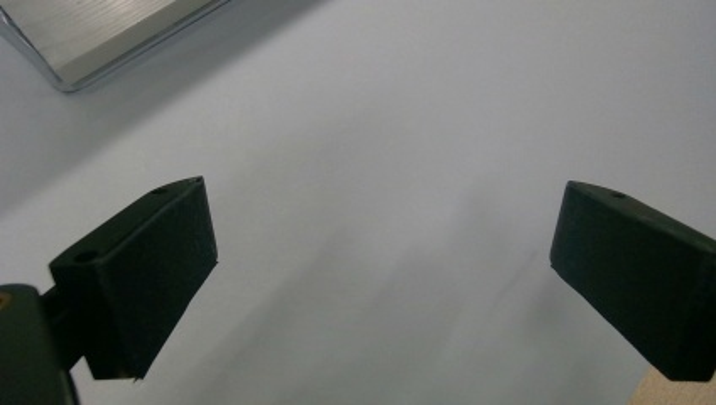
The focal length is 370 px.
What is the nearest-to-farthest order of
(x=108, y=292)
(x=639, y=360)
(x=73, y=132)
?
1. (x=108, y=292)
2. (x=639, y=360)
3. (x=73, y=132)

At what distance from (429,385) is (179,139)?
142mm

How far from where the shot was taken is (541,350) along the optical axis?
11.5 centimetres

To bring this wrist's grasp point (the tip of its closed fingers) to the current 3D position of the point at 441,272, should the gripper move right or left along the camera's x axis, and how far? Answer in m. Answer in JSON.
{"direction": "right", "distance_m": 0.019}

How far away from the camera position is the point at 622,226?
0.247ft

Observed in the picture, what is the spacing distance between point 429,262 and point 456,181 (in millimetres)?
36

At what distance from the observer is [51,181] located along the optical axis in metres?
0.157

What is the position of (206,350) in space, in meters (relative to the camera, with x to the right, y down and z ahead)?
(-0.050, 0.049, 0.120)

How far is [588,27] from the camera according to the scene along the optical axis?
181mm

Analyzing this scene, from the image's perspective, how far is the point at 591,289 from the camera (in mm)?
84

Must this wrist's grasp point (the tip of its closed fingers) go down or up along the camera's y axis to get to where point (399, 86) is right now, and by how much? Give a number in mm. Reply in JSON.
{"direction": "up", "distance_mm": 56}

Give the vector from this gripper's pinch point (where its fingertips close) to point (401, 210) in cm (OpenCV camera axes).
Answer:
(0.7, 0.1, 2.9)

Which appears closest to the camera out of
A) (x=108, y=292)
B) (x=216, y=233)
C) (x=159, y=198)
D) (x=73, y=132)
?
(x=108, y=292)

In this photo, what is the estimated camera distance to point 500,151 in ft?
0.496

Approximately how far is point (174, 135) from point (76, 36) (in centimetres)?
7.6

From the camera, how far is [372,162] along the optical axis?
0.152 m

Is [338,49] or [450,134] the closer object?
[450,134]

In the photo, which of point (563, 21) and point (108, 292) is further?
point (563, 21)

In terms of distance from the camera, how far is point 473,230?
0.136m

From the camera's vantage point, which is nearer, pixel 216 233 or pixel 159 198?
pixel 159 198

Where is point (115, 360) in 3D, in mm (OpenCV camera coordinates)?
(-43, 28, 64)

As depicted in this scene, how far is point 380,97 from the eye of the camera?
6.63 inches

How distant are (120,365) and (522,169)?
142 millimetres

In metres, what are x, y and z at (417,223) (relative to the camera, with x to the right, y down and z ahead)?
(0.022, 0.008, 0.138)

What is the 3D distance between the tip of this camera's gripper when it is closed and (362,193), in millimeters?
35

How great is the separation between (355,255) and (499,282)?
0.166 ft

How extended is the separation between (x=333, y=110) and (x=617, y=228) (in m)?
0.121
